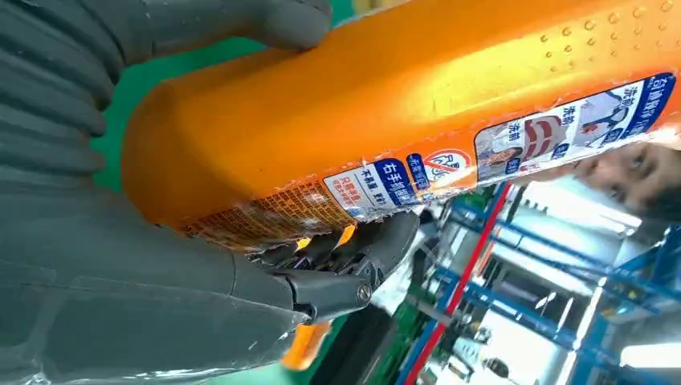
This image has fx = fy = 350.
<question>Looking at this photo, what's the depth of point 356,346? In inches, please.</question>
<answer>It's roughly 33.9 inches from the lens.</answer>
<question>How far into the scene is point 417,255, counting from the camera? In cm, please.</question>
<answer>123.5 centimeters or so.</answer>
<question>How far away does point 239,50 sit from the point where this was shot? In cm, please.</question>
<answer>About 30.3 centimeters.</answer>
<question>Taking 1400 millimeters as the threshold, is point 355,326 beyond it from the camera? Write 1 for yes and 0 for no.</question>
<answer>0</answer>
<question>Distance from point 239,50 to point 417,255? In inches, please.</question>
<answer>That's roughly 41.6 inches.</answer>
